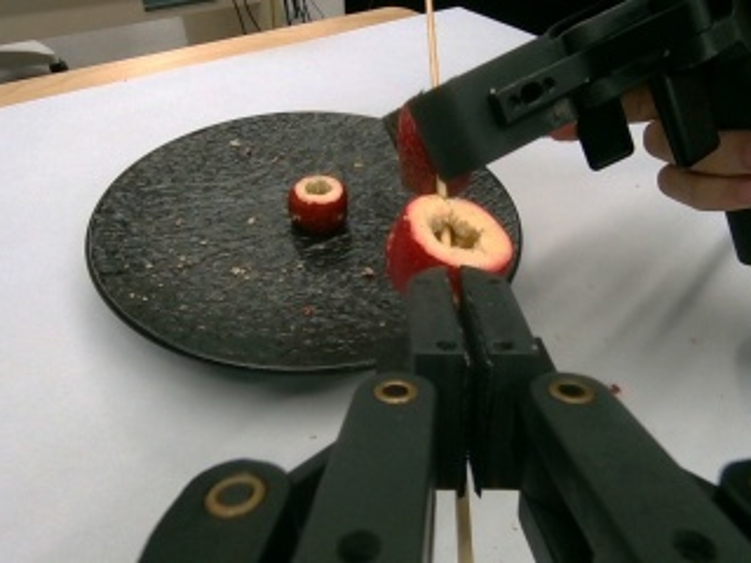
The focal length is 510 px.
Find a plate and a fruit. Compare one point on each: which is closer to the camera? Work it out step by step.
Plate: at (261, 299), depth ~ 22.4 cm
Fruit: at (315, 195), depth ~ 25.6 cm
Compare the depths: 22.4 < 25.6
Answer: plate
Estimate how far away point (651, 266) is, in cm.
28.0
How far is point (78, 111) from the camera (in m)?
0.35
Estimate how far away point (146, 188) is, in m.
0.26
